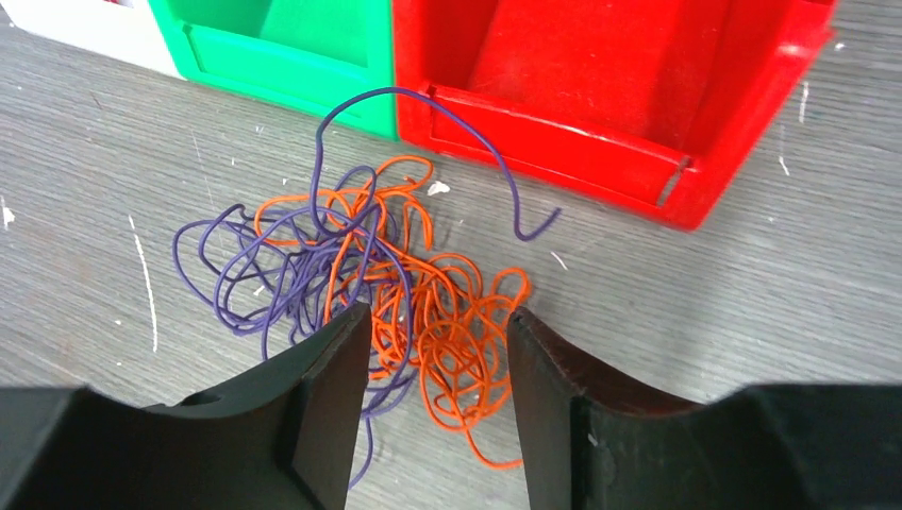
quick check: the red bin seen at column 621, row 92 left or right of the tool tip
Right

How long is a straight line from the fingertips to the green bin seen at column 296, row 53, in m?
Roughly 0.126 m

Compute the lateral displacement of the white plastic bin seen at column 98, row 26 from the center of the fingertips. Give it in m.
0.170 m to the left

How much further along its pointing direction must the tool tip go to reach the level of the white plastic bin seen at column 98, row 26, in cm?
Roughly 15.4 cm

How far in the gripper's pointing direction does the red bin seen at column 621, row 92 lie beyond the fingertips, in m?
Roughly 0.100 m

